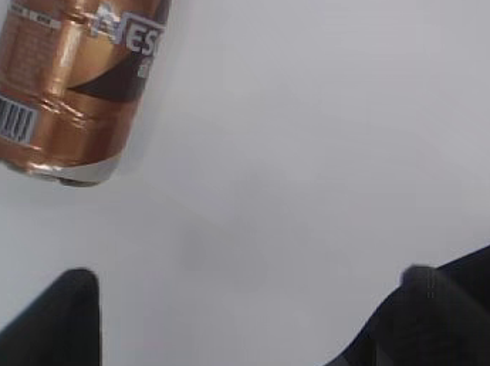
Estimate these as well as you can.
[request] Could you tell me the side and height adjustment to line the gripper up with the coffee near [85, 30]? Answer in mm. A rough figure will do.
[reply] left by 56 mm, then up by 19 mm
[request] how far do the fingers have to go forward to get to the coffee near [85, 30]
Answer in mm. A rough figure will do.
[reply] 142 mm
